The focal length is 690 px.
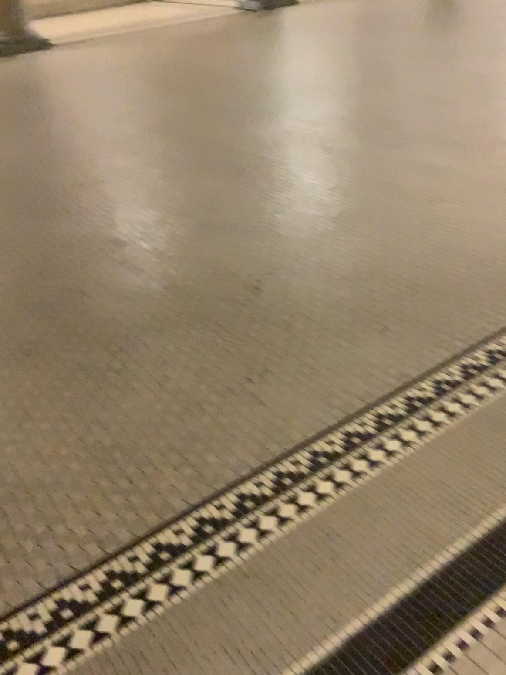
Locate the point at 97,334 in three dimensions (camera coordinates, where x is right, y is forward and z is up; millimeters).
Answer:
(-581, 2606, 14)

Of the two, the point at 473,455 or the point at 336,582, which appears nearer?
the point at 336,582

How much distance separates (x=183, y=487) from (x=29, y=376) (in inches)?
32.5

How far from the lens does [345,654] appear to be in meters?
1.43

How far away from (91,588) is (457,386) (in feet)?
3.96

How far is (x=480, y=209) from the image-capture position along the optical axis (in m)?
3.31

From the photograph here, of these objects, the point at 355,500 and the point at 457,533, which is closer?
the point at 457,533

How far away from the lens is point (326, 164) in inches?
160

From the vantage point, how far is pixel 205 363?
2.38 metres

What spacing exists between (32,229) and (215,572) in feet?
8.01

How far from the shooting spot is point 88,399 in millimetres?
2261

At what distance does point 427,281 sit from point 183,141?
248cm

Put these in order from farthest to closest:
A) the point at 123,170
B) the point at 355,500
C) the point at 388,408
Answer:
the point at 123,170 > the point at 388,408 > the point at 355,500

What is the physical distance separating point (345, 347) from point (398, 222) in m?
1.11

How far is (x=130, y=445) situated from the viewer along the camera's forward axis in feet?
6.70

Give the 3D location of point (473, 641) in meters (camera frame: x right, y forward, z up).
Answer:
(0.44, 1.43, -0.61)

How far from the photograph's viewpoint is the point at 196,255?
3103 mm

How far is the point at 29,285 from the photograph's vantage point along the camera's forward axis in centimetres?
299

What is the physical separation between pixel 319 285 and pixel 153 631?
1584mm

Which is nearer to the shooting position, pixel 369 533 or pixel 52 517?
pixel 369 533

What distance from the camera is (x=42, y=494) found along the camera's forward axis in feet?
6.22

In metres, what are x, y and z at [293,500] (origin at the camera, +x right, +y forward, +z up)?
(0.10, 1.80, -0.42)

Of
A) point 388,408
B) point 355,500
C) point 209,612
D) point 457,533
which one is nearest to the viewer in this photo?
point 209,612
